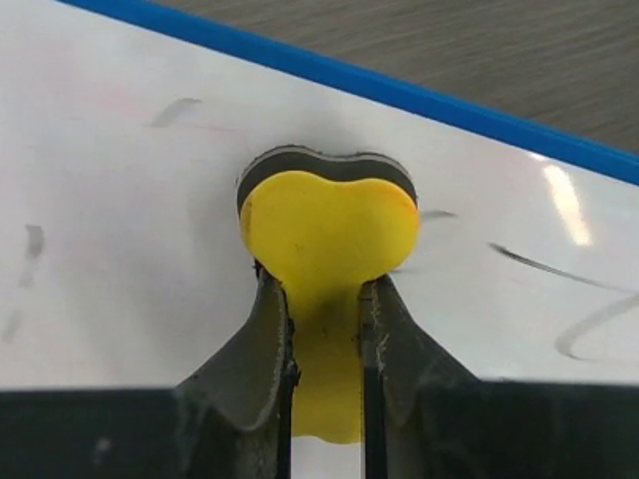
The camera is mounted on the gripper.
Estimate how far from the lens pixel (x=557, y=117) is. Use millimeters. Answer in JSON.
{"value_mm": 299}
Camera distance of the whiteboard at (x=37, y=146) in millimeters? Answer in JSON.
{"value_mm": 157}
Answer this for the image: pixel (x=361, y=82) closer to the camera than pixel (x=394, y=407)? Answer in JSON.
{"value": false}
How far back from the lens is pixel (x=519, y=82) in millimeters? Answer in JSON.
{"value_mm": 302}
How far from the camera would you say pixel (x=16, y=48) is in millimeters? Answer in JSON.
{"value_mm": 144}
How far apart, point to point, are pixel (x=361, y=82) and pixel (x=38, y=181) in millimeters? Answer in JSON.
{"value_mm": 88}
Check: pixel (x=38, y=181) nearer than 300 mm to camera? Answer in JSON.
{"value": true}
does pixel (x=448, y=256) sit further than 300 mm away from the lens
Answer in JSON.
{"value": false}
